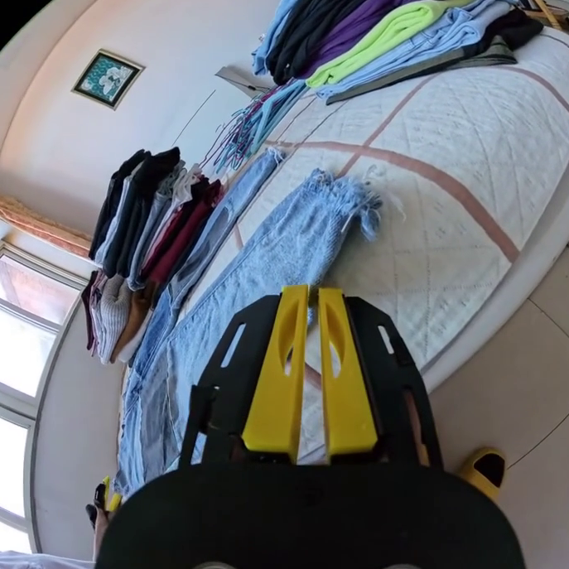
How far is pixel (190, 337) from pixel (187, 310), in inches? Leave out the unit.
4.9
what is distance of pixel (343, 146) to the camera
In inches, please. Leave out the unit.
11.1
Please report the distance between the lens and pixel (187, 310). In inches, please. Leave out the unit.
19.2
